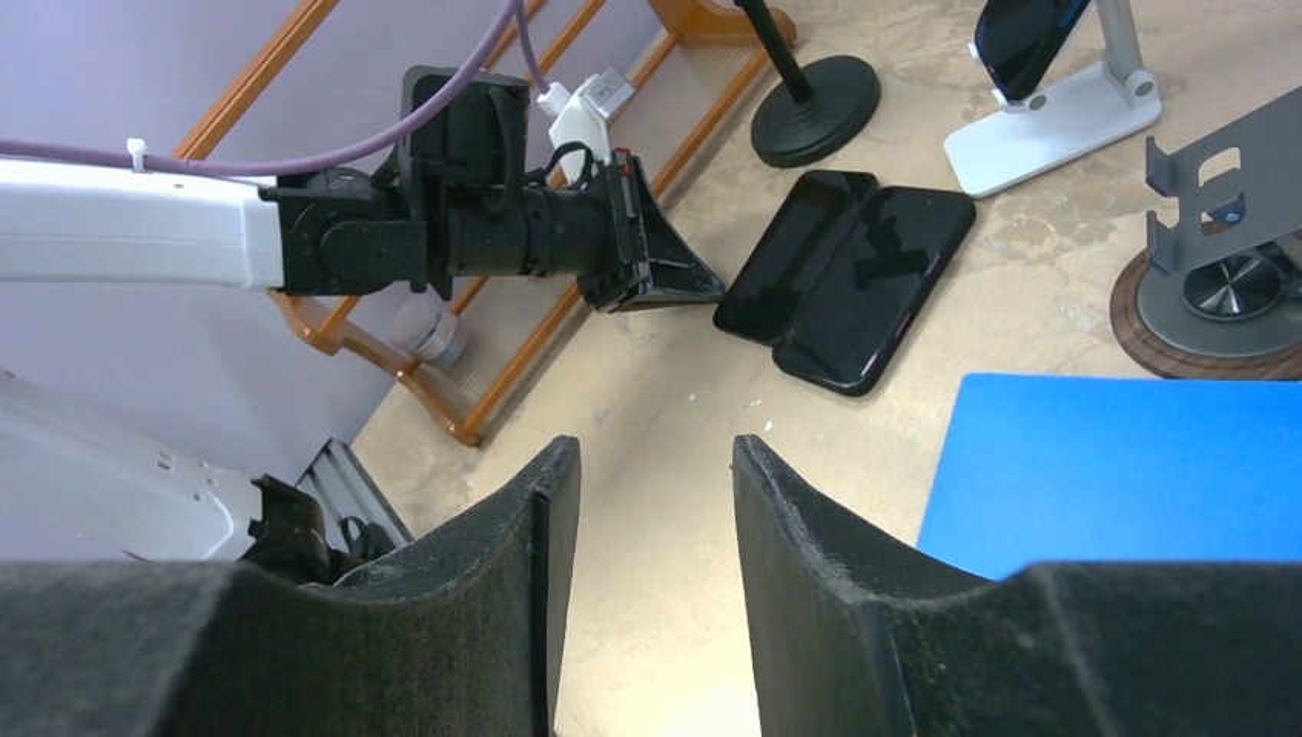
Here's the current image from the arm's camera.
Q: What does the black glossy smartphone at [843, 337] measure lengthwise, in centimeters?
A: Maybe 15.1 cm.
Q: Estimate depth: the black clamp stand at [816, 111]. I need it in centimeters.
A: I'd estimate 53.3 cm.
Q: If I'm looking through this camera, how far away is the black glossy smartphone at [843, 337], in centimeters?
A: 41.5 cm or so.
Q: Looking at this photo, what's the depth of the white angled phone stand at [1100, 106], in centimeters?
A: Depth: 39.4 cm.
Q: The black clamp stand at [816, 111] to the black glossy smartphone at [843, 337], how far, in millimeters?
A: Around 223 mm.
